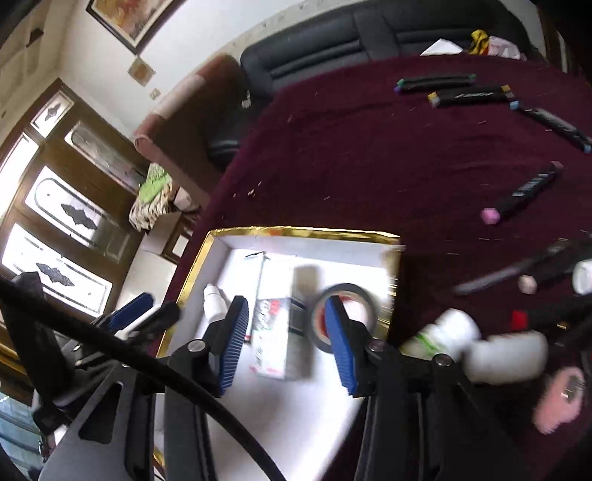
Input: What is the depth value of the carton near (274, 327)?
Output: 17.4 cm
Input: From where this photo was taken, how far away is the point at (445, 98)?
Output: 23.0 cm
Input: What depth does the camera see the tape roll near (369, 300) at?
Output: 16.9 cm
